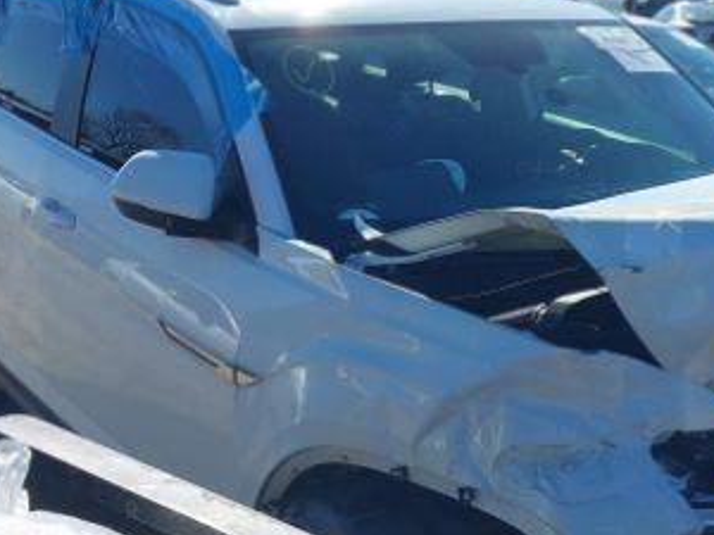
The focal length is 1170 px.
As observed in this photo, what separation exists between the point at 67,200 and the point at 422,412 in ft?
5.73

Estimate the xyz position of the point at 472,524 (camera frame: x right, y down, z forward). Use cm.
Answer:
(24, 54, 242)

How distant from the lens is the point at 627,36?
159 inches

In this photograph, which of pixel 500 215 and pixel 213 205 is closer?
pixel 500 215

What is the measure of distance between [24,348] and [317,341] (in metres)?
1.70

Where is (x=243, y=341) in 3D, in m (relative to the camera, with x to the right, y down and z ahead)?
(-0.28, 0.18, 2.94)

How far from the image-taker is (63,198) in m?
3.76

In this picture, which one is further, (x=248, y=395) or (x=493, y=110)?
(x=493, y=110)

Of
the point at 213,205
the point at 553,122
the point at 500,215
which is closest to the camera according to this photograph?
the point at 500,215

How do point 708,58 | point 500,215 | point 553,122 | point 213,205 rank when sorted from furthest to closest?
point 708,58 > point 553,122 > point 213,205 > point 500,215

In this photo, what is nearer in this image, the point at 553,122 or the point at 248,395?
the point at 248,395

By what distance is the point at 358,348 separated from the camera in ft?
8.59

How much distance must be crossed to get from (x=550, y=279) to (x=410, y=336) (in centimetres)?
42

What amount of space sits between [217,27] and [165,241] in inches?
24.2

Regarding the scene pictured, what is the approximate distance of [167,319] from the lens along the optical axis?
323cm

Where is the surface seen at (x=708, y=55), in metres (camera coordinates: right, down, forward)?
(2.72, -1.65, 8.98)

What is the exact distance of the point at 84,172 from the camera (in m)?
3.72

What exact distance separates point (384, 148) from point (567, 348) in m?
1.07

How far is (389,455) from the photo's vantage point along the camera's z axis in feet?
8.15

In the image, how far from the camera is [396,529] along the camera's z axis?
2.52 metres

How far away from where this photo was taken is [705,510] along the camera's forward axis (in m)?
2.10

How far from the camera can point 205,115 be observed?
332 centimetres

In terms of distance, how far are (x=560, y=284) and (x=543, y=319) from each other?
0.28 m
